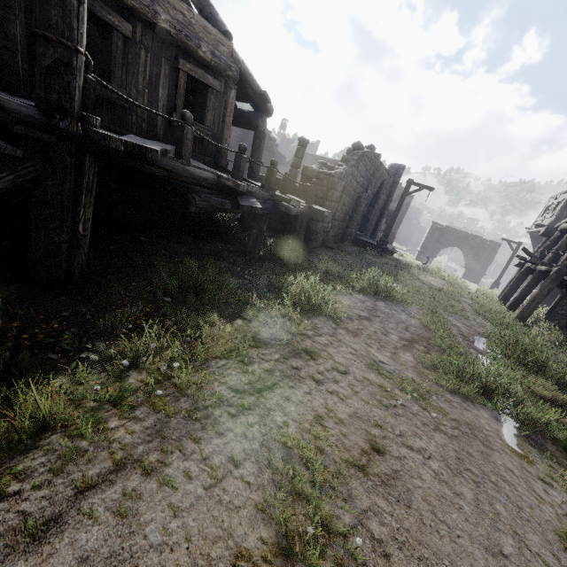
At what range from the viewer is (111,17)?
5.15 meters

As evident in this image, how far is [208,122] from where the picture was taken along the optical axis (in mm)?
7648

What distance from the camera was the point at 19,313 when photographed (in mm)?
3068

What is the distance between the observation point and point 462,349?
5.67m

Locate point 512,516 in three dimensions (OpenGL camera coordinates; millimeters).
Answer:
(2046, -2086, -2533)

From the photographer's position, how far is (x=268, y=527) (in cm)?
190

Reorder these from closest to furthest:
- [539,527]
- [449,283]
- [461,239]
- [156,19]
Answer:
[539,527], [156,19], [449,283], [461,239]

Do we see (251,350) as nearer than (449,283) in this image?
Yes

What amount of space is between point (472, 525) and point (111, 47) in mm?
8618

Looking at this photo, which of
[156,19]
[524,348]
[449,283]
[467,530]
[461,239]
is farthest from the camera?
[461,239]

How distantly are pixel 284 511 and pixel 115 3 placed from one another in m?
8.07

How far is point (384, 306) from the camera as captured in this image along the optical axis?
727 cm

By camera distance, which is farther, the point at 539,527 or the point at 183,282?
the point at 183,282

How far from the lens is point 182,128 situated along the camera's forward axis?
479 cm

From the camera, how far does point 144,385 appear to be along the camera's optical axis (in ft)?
8.86

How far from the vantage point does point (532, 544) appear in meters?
2.37

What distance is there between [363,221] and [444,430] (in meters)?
19.2

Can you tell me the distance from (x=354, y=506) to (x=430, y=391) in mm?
2480

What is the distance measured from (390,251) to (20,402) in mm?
21268

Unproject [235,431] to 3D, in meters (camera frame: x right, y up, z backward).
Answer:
(-0.43, -1.31, -2.50)

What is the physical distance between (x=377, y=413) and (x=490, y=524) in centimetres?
125

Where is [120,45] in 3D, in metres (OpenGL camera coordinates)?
(-3.14, 4.56, -5.44)

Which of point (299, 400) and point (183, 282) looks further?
point (183, 282)
